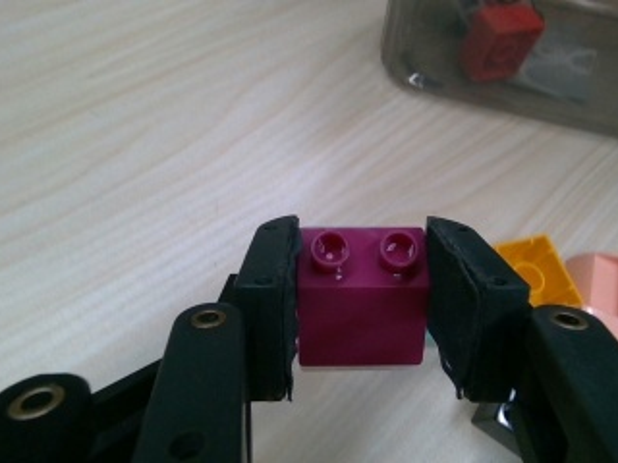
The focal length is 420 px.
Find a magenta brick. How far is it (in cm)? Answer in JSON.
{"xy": [362, 265], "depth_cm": 10.5}
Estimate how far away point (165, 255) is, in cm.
17.5
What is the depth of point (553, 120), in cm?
23.3
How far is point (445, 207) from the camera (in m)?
0.200
